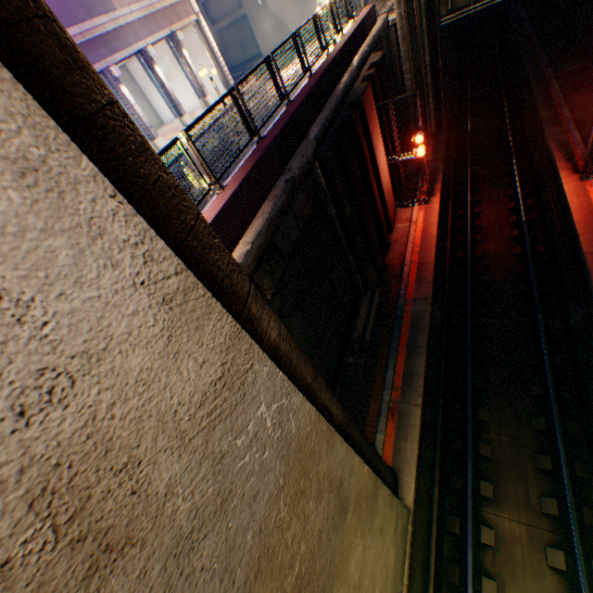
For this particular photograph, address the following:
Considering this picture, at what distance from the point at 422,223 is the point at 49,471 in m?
14.9

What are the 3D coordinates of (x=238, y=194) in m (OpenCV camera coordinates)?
(-1.22, -2.16, 6.26)

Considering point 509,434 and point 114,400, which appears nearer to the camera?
point 114,400

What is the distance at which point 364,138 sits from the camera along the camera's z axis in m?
11.2

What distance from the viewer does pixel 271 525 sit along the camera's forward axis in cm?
225

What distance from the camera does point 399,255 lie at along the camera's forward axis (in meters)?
13.0

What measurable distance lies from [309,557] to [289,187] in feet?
22.5

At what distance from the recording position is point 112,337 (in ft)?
4.13

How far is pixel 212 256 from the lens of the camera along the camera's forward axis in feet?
7.48

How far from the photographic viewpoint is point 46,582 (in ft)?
3.47

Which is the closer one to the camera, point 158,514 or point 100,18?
point 158,514

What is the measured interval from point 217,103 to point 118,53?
507 inches

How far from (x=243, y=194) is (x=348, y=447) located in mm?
5223

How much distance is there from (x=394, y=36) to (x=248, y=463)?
23053 millimetres

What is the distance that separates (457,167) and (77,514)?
2106 centimetres

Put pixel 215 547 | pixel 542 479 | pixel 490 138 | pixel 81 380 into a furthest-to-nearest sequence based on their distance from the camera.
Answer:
pixel 490 138
pixel 542 479
pixel 215 547
pixel 81 380

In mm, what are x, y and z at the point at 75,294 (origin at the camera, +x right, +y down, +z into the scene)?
(-849, -9, 1140)

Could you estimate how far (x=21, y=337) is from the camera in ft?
3.29

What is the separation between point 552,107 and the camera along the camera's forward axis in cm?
1545

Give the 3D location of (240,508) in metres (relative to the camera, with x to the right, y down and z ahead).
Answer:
(-0.37, 1.39, 1.95)

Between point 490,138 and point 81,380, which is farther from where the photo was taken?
point 490,138

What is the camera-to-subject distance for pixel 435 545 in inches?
305

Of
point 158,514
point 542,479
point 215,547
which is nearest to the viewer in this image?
point 158,514
